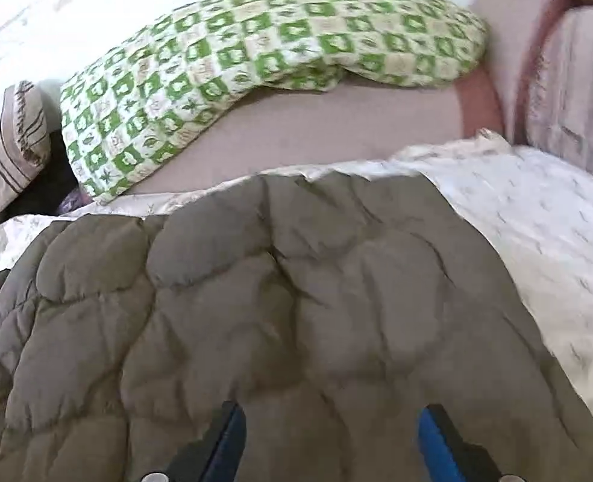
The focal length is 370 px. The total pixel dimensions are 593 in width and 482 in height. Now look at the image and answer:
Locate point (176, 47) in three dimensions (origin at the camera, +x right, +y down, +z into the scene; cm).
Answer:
(-19.2, -31.4, 51.0)

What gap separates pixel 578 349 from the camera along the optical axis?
0.21m

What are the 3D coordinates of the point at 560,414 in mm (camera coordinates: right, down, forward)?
(107, 66, 110)

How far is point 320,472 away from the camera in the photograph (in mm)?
118

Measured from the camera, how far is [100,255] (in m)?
0.24

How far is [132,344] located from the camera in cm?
18.2

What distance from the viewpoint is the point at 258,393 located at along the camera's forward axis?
5.82 inches

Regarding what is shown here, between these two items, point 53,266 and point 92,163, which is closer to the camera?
point 53,266

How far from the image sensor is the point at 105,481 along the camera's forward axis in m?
0.12

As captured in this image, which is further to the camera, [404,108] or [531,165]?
[404,108]

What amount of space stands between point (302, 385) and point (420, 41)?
551 mm

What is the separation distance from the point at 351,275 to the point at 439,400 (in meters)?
0.09

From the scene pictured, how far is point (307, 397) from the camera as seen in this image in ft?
0.47

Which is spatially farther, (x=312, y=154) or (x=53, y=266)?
(x=312, y=154)

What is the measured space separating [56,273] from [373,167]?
1.563 ft

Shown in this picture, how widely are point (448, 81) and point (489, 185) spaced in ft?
0.71

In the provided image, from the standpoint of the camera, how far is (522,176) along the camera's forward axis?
1.550 ft
